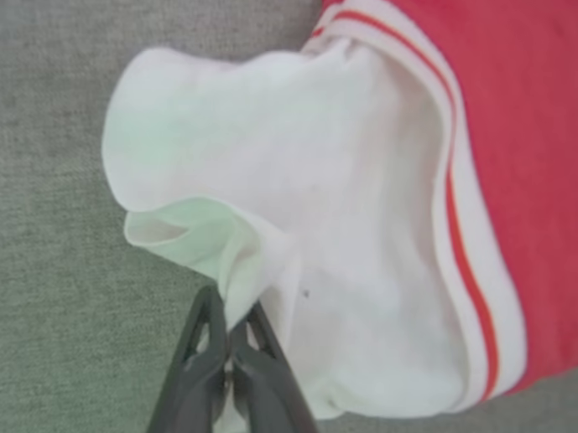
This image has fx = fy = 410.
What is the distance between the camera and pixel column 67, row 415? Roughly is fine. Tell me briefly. Approximately 110 mm.
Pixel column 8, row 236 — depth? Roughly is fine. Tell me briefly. Roughly 101 mm.
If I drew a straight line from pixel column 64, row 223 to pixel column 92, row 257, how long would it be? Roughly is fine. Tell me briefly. Roughly 12 mm.
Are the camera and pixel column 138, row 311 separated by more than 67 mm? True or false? true
